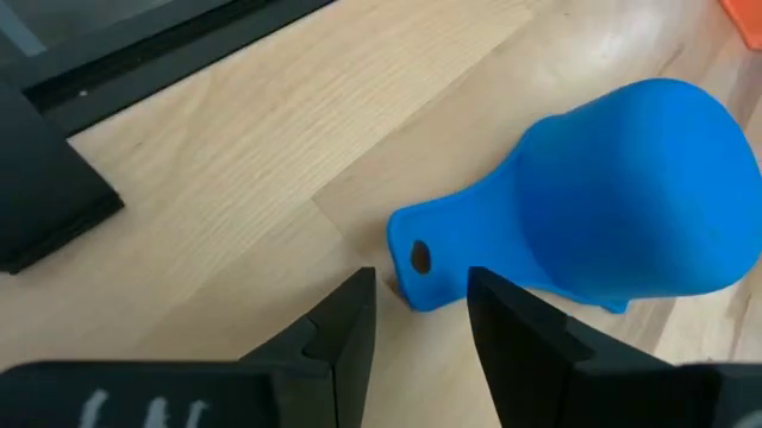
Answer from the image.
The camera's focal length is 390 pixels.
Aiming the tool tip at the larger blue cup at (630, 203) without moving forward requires two inches right and one inch up.
